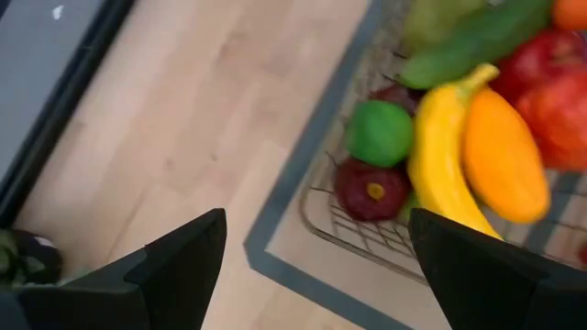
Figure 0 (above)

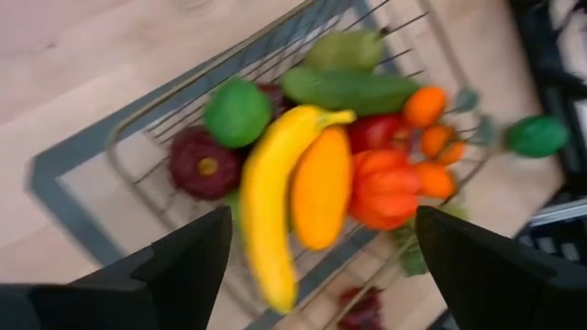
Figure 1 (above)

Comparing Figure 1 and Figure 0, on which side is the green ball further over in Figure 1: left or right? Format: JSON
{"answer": "left"}
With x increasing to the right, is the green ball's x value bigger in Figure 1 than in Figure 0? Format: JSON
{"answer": "no"}
